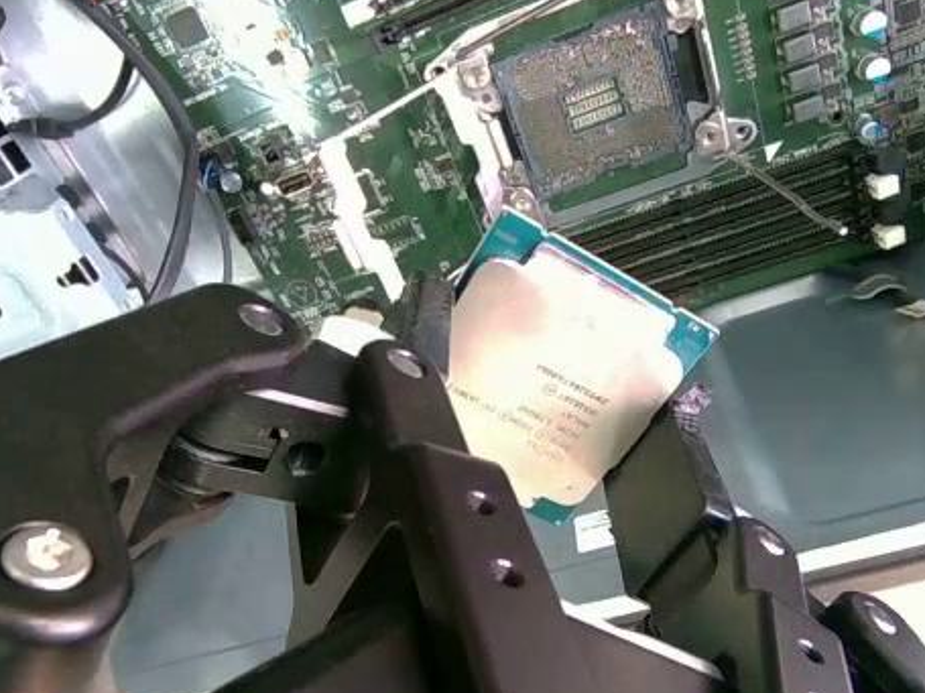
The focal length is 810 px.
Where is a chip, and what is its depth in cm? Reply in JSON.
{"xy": [590, 98], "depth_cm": 27.7}
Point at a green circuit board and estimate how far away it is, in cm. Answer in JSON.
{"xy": [287, 41], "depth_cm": 27.2}
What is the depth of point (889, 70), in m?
0.26
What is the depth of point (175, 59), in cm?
27.7
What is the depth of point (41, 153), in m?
0.31
